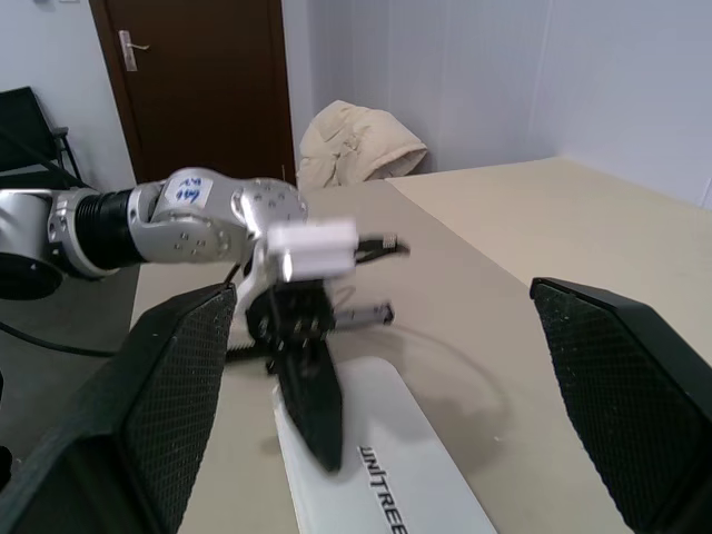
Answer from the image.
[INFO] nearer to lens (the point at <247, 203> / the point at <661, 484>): The point at <661, 484>
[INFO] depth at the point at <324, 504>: 0.243 m
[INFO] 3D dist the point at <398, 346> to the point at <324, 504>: 0.151 m
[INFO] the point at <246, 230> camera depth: 0.301 m
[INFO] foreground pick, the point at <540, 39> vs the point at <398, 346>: The point at <398, 346>
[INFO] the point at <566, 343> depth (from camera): 0.088 m
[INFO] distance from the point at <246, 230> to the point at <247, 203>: 0.020 m
